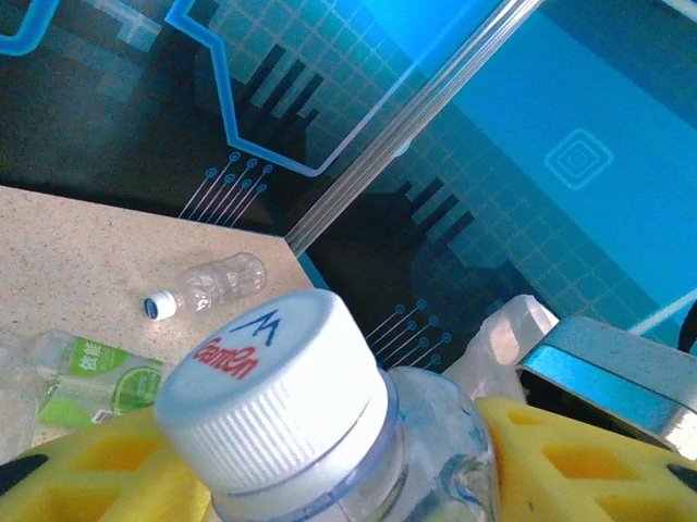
Give me the width of the small bottle at (214, 283), please. Tell me briefly.
The real-world width of the small bottle at (214, 283) is close to 5.3 centimeters.

How far does the small bottle at (214, 283) extend at its longest? Tell me briefly.
Judging from the image, the small bottle at (214, 283) is about 16.3 centimeters long.

What depth would a depth sensor at the camera report for the small bottle at (214, 283)? Tell me briefly.
The small bottle at (214, 283) is at a depth of 51.2 centimeters.

